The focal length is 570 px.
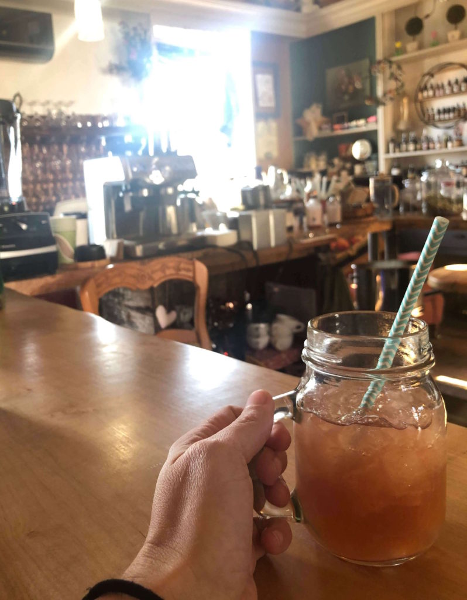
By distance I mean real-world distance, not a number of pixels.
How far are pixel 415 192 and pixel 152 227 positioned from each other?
1.73 metres

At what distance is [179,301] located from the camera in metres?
2.68

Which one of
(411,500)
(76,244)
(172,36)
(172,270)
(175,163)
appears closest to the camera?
(411,500)

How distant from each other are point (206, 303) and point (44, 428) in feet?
6.74

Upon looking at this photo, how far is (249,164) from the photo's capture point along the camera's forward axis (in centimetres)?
547

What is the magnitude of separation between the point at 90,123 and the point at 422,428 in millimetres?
4229

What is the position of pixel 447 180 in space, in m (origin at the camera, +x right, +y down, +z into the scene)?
(1.23, -0.68, 3.29)

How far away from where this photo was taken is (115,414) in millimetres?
727

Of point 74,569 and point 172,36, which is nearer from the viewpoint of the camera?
point 74,569

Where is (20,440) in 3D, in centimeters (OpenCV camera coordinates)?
(-25, 16, 68)

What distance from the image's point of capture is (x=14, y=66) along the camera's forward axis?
392 cm

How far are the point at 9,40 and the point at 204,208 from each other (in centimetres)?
192

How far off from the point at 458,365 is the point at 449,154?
11.5 feet

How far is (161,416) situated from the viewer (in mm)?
708

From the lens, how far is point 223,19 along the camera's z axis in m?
4.87

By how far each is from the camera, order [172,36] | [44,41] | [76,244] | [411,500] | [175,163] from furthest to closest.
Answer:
[172,36] → [44,41] → [175,163] → [76,244] → [411,500]

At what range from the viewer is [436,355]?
6.58 ft

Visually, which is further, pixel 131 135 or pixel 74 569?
pixel 131 135

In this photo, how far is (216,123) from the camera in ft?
17.3

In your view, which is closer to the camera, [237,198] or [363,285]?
[363,285]

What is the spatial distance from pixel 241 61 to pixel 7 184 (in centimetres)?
347

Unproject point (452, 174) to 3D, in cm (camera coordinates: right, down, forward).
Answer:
(129, -74, 339)

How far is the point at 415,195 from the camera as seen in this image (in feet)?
11.5
